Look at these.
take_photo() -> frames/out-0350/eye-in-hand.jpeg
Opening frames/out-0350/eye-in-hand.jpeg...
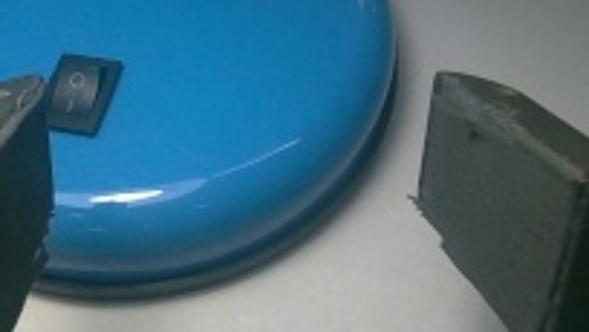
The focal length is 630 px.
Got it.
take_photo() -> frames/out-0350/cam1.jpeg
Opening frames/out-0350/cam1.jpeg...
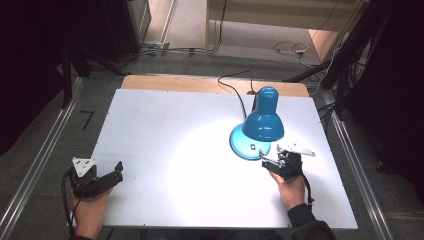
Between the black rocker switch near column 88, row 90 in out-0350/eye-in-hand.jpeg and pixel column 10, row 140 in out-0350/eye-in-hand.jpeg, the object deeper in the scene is the black rocker switch near column 88, row 90 in out-0350/eye-in-hand.jpeg.
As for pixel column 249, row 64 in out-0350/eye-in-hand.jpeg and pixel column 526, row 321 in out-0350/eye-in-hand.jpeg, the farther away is pixel column 249, row 64 in out-0350/eye-in-hand.jpeg.
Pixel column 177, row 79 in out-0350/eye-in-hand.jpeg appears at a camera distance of 5.5 in.
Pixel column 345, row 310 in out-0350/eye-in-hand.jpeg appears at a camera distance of 5.5 in.
